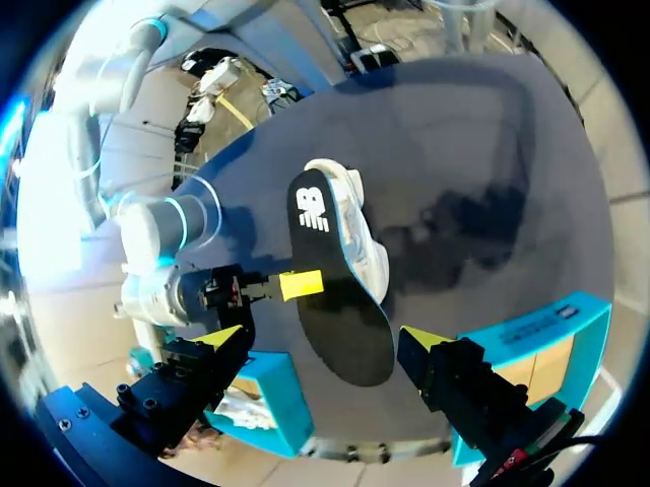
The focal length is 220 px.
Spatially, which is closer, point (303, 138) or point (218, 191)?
point (303, 138)

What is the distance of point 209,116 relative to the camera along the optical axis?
1750mm

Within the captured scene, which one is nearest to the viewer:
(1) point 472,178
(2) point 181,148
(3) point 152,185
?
(1) point 472,178

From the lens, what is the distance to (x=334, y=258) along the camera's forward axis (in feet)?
0.669

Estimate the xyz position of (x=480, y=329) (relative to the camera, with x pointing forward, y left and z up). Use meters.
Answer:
(0.329, -0.323, -0.165)

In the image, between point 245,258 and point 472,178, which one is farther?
point 245,258

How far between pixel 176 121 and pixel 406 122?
2.690 m

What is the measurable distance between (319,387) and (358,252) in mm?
393

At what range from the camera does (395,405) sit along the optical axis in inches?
15.79

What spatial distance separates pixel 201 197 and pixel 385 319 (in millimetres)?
700

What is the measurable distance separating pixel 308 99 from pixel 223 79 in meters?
1.998

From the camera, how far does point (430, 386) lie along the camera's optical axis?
0.060 metres

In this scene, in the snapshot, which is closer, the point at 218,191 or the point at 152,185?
the point at 218,191

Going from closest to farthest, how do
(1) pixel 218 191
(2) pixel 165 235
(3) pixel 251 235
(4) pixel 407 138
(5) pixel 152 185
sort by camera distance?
(2) pixel 165 235 < (4) pixel 407 138 < (3) pixel 251 235 < (1) pixel 218 191 < (5) pixel 152 185

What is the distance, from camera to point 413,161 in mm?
379

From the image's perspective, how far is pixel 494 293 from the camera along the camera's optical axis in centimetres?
32.1

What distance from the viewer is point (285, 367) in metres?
0.483

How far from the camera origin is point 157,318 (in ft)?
0.766

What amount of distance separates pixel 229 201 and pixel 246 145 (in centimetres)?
17.5

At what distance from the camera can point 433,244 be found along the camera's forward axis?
374 mm

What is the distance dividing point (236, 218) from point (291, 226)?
0.405m

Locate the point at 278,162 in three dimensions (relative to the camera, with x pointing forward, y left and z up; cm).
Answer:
(50.7, 11.3, 21.8)

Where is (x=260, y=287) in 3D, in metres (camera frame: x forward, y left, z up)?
(0.207, 0.063, -0.039)
